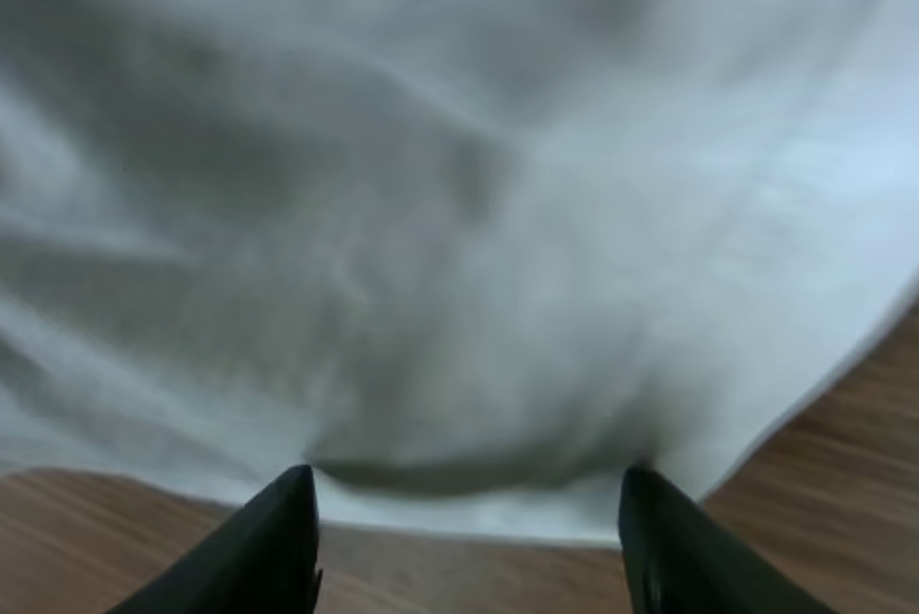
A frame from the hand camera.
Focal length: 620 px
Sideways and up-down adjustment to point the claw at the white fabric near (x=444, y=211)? 0.7 cm to the left / 3.5 cm up
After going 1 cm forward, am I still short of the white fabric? Yep
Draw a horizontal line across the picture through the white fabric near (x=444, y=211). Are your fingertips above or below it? Below
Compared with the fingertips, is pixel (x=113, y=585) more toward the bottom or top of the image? Bottom
